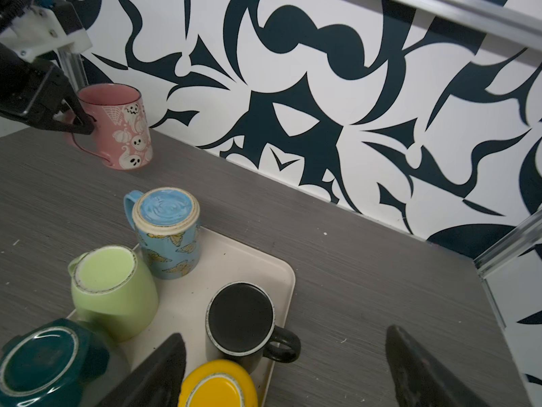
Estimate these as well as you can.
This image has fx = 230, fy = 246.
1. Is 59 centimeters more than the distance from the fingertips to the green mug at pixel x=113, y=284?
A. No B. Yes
B
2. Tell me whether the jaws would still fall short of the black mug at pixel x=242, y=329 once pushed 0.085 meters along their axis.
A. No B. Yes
B
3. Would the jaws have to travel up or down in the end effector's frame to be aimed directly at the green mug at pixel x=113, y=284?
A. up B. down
B
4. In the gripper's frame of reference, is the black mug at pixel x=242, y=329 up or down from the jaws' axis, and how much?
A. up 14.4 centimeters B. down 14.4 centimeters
B
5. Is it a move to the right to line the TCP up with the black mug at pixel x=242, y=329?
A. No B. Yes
A
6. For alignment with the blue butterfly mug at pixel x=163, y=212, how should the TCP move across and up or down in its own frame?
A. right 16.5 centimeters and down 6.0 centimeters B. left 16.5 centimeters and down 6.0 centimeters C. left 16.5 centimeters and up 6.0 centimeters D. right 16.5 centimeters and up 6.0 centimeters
B
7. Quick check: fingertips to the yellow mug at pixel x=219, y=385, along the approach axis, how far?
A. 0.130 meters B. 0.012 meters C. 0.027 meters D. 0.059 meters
D
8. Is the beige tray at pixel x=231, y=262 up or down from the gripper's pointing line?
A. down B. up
A
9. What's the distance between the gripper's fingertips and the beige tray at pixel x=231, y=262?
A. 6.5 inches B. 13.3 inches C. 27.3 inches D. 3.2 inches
B
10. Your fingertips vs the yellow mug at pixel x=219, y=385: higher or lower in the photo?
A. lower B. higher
B
